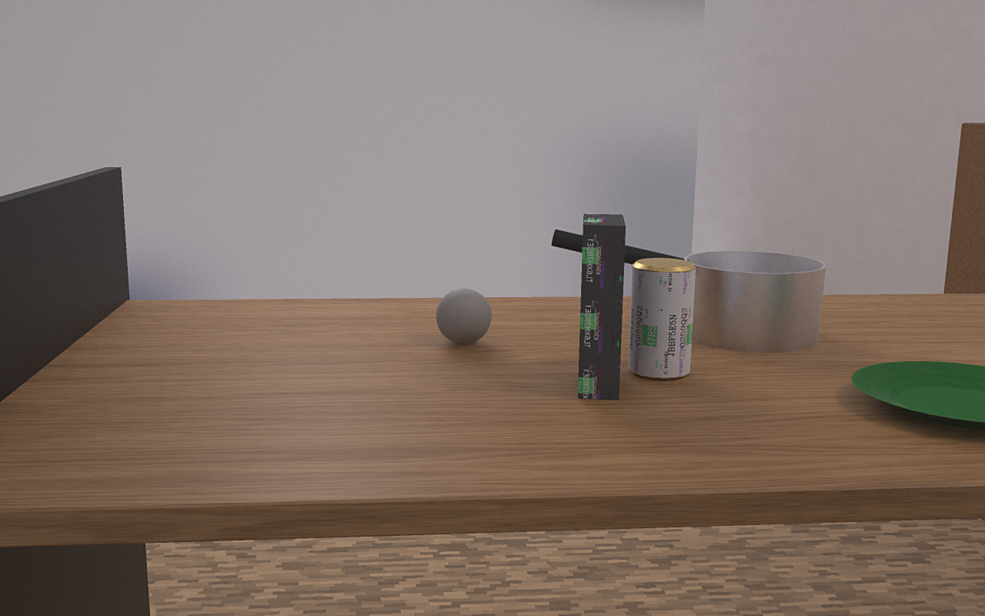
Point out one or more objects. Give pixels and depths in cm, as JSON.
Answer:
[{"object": "can", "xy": [661, 319], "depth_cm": 105.8}, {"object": "box", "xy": [601, 306], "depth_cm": 98.9}]

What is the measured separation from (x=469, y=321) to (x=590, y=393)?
22.8 cm

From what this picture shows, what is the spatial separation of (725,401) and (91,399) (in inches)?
24.46

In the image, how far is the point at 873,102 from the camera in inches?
188.94

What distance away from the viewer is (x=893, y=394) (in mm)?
1018

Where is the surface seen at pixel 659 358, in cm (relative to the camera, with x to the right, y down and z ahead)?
(17.5, 5.3, 106.7)

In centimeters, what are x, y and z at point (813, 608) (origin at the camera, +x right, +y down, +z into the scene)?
(76.1, 71.2, 241.1)

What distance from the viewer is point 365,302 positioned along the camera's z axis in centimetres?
145.2

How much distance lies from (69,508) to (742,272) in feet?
2.512

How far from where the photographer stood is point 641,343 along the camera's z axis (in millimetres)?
1074

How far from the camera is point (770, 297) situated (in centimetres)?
118.1

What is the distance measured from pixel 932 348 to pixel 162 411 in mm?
884

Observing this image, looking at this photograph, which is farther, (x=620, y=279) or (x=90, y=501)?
(x=620, y=279)

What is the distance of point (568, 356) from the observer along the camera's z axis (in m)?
1.168

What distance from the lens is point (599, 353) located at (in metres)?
0.999

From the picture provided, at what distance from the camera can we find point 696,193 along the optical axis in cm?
628.4

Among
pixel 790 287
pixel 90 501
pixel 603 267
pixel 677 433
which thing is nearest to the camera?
pixel 90 501

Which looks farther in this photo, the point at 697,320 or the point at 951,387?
the point at 697,320
